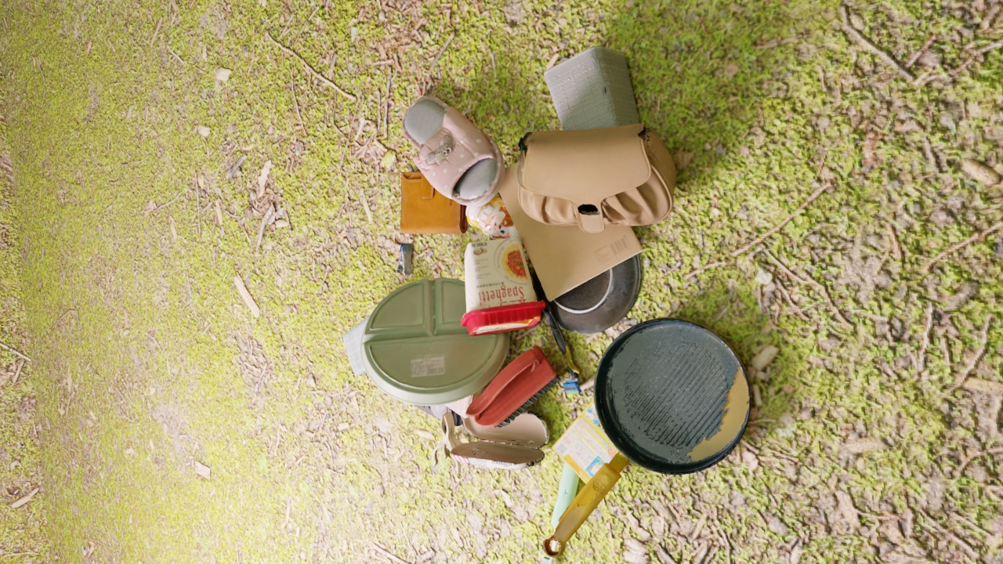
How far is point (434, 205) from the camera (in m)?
1.177
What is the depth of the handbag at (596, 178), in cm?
92.2
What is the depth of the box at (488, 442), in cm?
110.3
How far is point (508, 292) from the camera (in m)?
0.984
